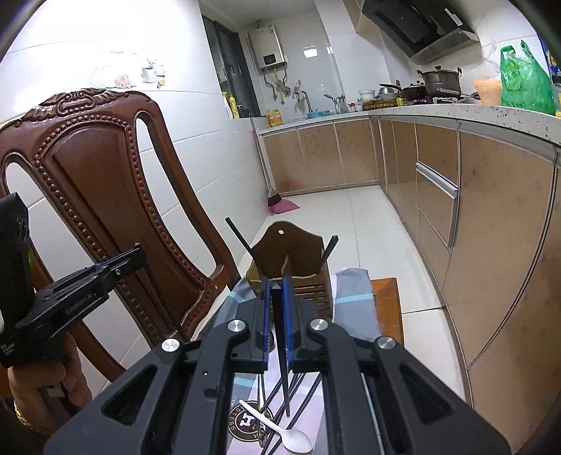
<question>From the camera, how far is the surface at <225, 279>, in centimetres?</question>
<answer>50.9</answer>
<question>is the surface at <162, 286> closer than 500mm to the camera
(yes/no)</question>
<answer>yes</answer>
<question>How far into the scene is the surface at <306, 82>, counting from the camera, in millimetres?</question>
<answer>2177</answer>
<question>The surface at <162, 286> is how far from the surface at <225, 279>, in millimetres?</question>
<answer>180</answer>
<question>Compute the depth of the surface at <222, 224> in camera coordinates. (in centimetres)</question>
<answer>133.1</answer>
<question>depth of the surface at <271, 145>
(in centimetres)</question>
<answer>220.1</answer>
